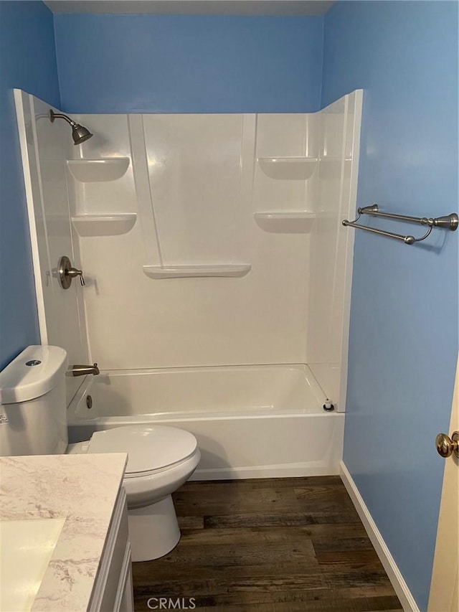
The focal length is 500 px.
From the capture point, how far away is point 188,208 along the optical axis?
2.80m

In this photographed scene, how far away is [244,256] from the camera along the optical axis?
288 centimetres

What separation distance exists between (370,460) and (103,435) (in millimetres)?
1112

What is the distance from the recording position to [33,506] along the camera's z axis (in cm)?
107

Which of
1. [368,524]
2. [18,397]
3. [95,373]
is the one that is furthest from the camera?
[95,373]

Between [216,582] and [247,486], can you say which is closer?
[216,582]

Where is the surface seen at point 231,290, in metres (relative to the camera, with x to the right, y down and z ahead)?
(0.01, -0.09, 2.92)

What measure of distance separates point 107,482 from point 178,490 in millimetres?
1403

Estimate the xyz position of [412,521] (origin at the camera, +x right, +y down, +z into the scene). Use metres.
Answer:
(0.61, 0.71, 1.67)

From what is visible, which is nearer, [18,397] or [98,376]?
[18,397]

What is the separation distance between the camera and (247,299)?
2.94m

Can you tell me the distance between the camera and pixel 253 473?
8.27 feet

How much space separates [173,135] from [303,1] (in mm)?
898

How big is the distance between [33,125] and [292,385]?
74.4 inches

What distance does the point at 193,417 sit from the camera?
2441 millimetres

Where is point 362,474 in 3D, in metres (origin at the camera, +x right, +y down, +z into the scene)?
(0.58, 0.74, 2.20)

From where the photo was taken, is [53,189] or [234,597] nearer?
[234,597]

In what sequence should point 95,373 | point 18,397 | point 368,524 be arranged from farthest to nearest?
point 95,373 > point 368,524 > point 18,397

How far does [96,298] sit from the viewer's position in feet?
9.41

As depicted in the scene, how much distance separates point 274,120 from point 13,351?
176cm

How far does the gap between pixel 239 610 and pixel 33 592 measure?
1.09 metres

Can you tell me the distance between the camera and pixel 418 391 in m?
1.59

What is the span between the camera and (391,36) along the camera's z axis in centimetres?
173
